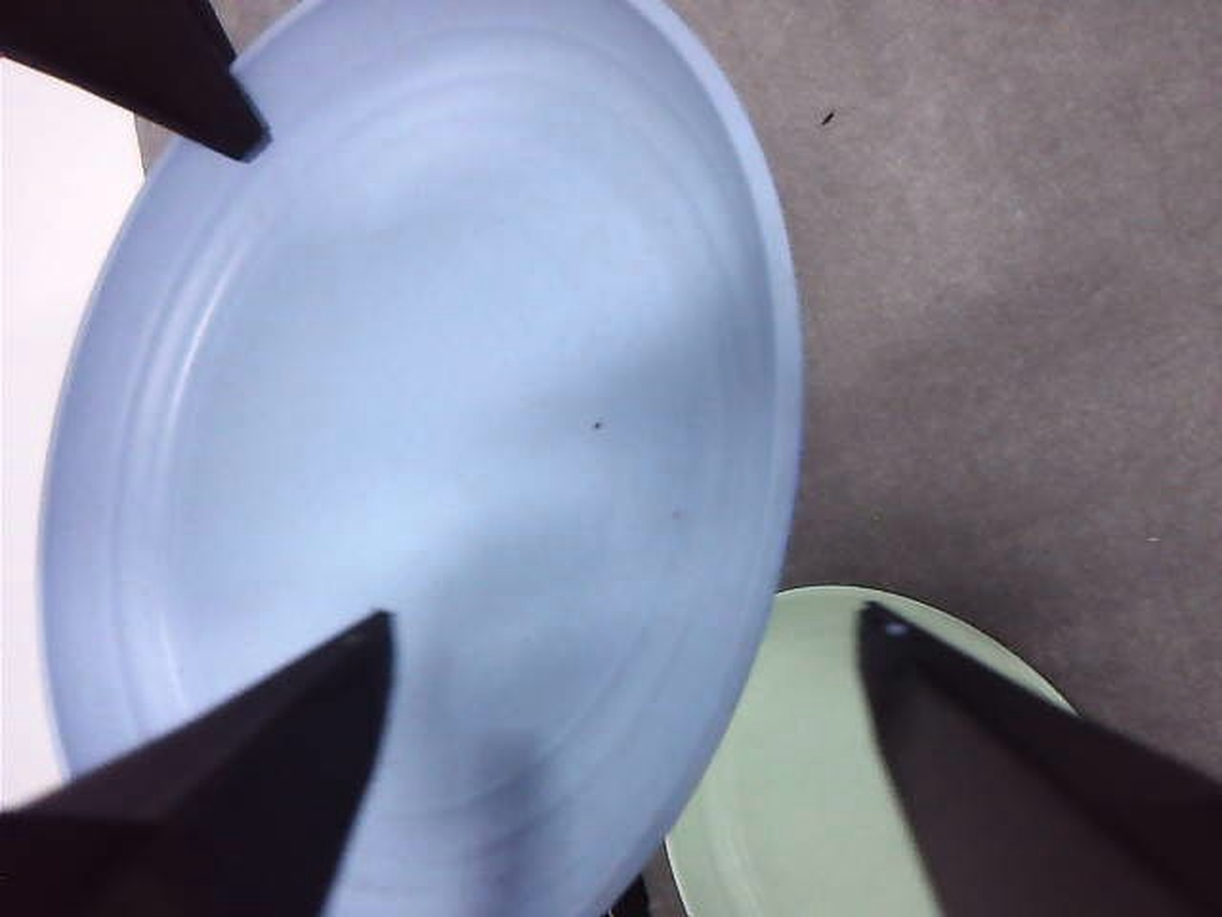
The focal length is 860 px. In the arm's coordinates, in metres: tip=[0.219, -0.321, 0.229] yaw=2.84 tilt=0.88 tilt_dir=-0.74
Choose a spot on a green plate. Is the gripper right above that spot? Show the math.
Green plate: at (802, 765)
Where the gripper would land: (641, 631)
Offset right in the picture ≈ -0.119 m, ignoring height (the point only appears right of the landing spot because of the viewpoint)
Offset up in the picture ≈ -0.106 m
Picture right, in the arm's axes = (cos(yaw), sin(yaw)) = (cos(2.84), sin(2.84)) = (-0.955, 0.297)
Picture up, in the arm's axes = (-sin(yaw), cos(yaw)) = (-0.297, -0.955)
Move = offset right × picture right + offset up × picture up = -0.119 × (-0.955, 0.297) + (-0.106) × (-0.297, -0.955) = (0.145, 0.066) m
Goal = tip + move = (0.219, -0.321) + (0.145, 0.066) = (0.364, -0.255) m
Distance to move = √(0.145² + 0.066²) = 0.159 m
Lined up (within 0.02 m)? 0.159 ≥ 0.02, so no
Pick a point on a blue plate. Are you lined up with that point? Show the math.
Blue plate: at (419, 438)
Where the gripper would land: (641, 631)
Offset right in the picture ≈ -0.054 m
Offset up in the picture ≈ 0.030 m
Picture right, in the arm's axes = (cos(yaw), sin(yaw)) = (cos(2.84), sin(2.84)) = (-0.955, 0.297)
Picture up, in the arm's axes = (-sin(yaw), cos(yaw)) = (-0.297, -0.955)
Move = offset right × picture right + offset up × picture up = -0.054 × (-0.955, 0.297) + 0.030 × (-0.297, -0.955) = (0.043, -0.045) m
Goal = tip + move = (0.219, -0.321) + (0.043, -0.045) = (0.262, -0.366) m
Distance to move = √(0.043² + (-0.045)²) = 0.062 m
Lined up (within 0.02 m)? 0.062 ≥ 0.02, so no
